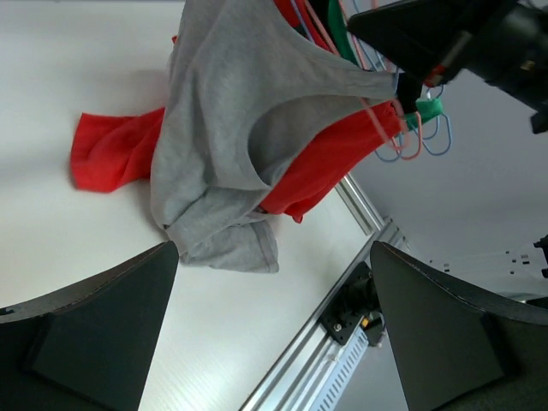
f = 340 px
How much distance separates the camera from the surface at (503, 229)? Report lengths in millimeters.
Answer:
around 748 mm
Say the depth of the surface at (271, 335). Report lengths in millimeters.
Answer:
around 549 mm
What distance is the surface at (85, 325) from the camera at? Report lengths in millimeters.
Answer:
around 81 mm
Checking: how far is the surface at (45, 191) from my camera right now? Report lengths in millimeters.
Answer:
around 436 mm
